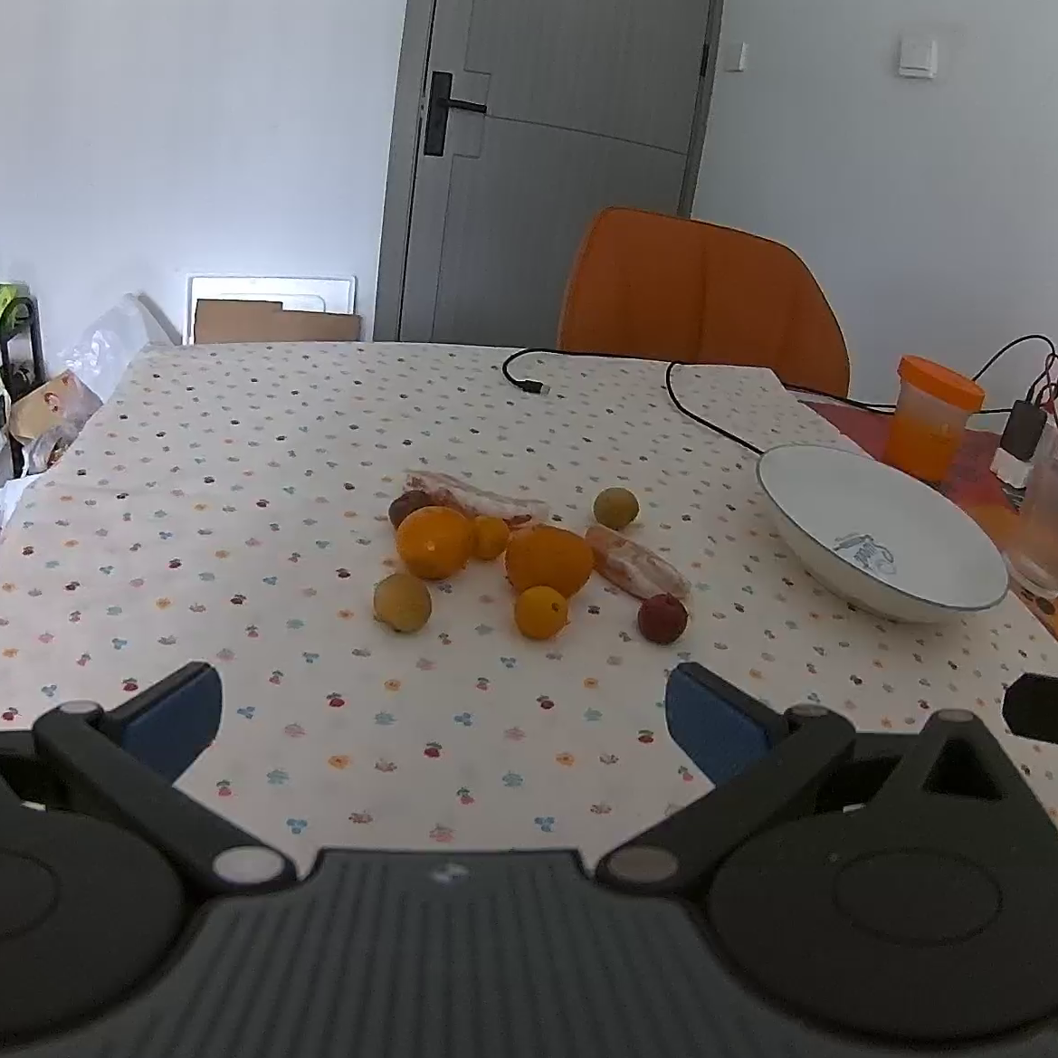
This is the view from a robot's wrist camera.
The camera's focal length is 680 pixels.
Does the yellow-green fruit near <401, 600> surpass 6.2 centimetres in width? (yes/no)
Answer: No.
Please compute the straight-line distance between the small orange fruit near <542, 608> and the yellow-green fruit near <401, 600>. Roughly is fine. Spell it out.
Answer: Seven centimetres.
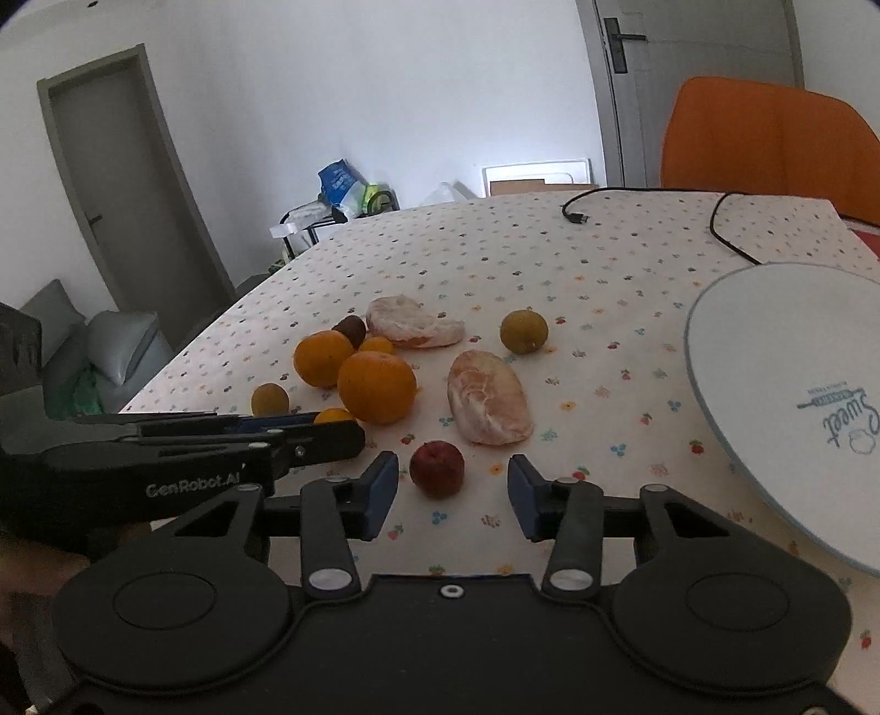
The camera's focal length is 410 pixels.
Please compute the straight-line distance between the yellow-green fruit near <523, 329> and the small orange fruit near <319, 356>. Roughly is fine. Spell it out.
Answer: Twelve centimetres.
